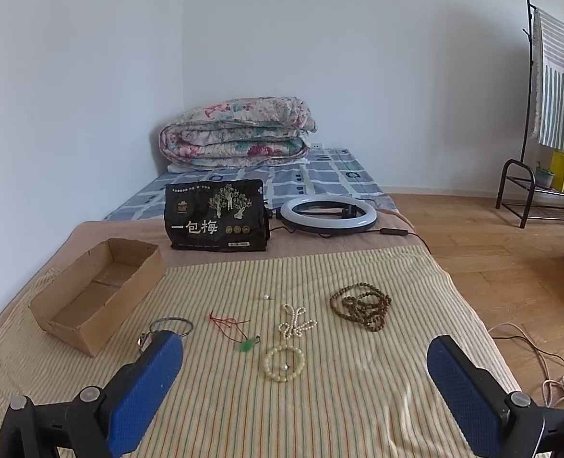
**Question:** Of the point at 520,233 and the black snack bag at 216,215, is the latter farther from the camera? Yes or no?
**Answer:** no

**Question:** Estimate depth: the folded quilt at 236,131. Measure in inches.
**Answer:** The folded quilt at 236,131 sits about 52.2 inches away.

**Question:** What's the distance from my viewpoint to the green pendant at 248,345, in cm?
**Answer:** Close to 39.7 centimeters.

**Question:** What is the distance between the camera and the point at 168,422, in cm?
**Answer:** Roughly 28.0 centimeters from the viewpoint.

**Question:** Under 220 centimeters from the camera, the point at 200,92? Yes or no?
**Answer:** yes

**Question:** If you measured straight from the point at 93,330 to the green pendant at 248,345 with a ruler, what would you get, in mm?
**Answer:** Around 242 millimeters, point to point.

